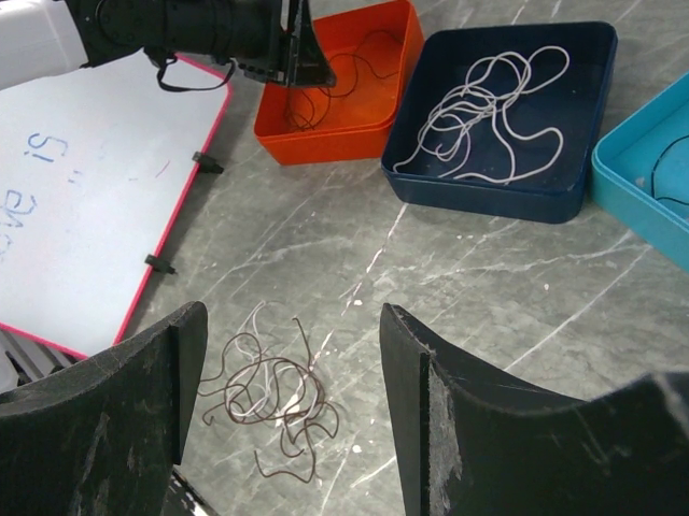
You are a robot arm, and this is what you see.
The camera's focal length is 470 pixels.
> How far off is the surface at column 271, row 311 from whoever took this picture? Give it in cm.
Around 53 cm
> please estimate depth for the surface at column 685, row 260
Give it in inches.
Around 15 in
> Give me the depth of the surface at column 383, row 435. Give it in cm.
Around 43 cm
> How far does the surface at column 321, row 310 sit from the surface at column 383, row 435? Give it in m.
Around 0.14 m
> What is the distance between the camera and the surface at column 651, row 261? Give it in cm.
Around 40 cm
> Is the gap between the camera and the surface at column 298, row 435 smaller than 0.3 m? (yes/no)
No
